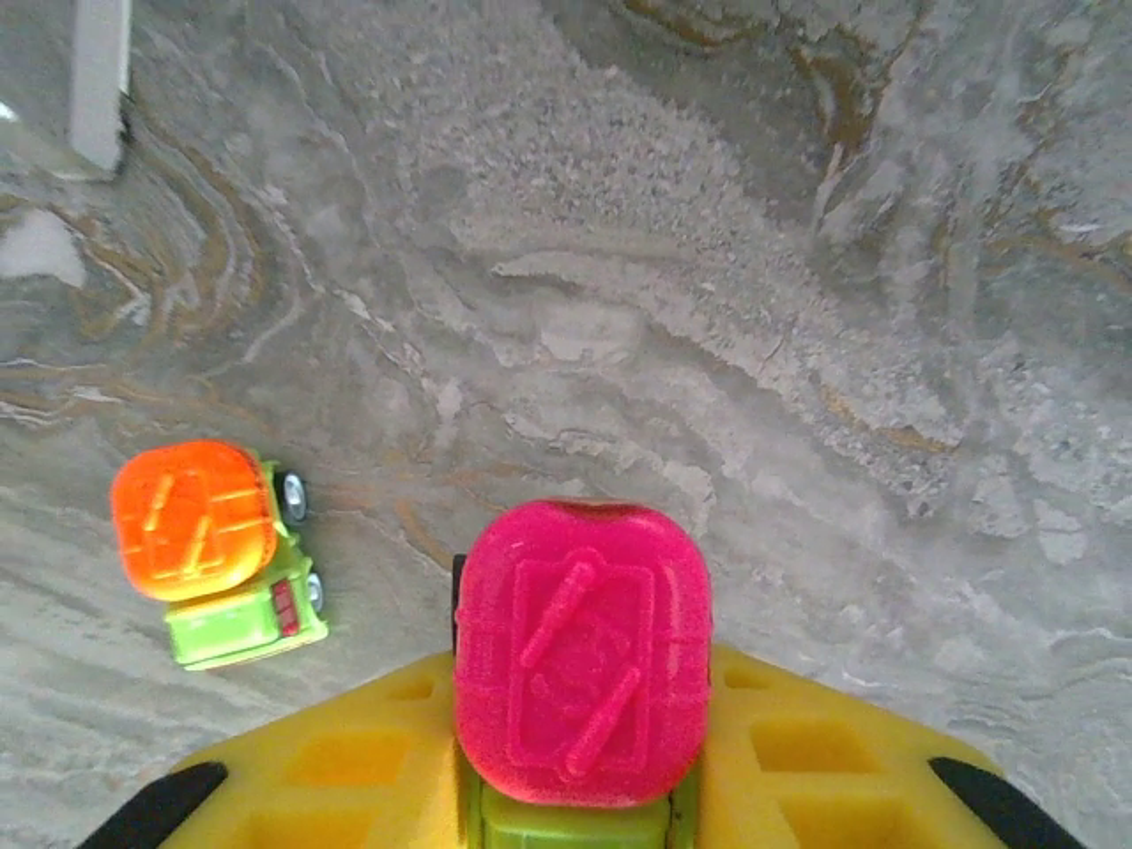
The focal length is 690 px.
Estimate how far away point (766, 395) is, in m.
0.17
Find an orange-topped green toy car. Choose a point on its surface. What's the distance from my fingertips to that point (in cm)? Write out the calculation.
Where the fingertips would meet: at (576, 686), depth ~ 9.3 cm
Orange-topped green toy car: at (206, 513), depth ~ 12.8 cm
Forward = object depth - fingertip depth = 12.8 - 9.3 = 3.5 cm
Right of the fingertips ~ -6.9 cm
Down from the fingertips ~ -1.9 cm
Total distance = sqrt(forward**2 + right**2 + down**2) = sqrt(3.5**2 + (-6.9)**2 + (-1.9)**2) = 8.0 cm
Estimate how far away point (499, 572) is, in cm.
6.6
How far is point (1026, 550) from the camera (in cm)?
16.7
